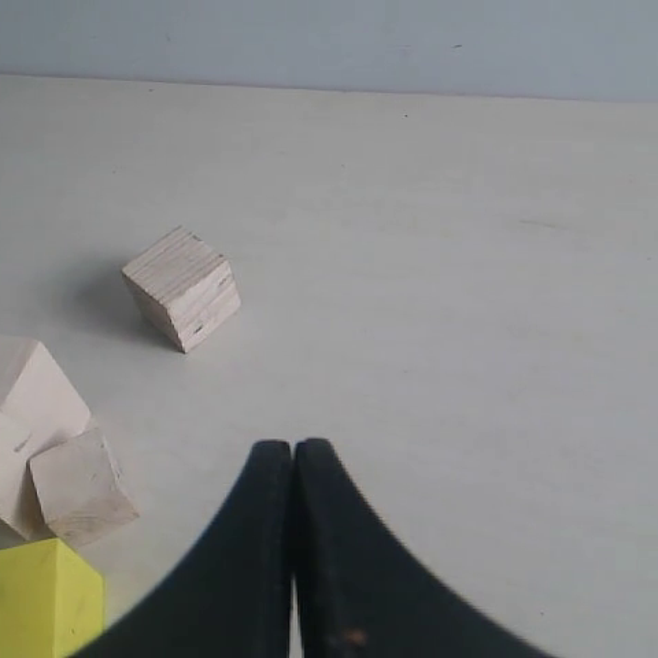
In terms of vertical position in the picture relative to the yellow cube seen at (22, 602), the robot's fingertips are further up.
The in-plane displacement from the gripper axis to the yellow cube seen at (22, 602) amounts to 11.3 cm to the left and 15.0 cm down.
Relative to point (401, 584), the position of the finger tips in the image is higher.
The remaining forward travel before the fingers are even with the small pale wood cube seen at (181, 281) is 28.8 cm.
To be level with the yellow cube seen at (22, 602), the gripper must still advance 13.1 cm.
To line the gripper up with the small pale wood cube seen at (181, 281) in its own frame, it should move 6.1 cm to the left and 5.7 cm down.
